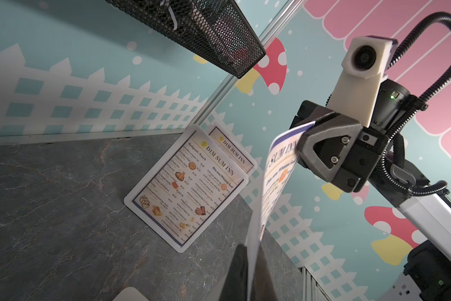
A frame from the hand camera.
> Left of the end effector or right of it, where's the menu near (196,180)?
left
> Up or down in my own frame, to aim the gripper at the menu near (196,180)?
down
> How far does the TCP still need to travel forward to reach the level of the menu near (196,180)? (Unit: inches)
10.6
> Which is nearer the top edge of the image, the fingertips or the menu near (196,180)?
the menu near (196,180)
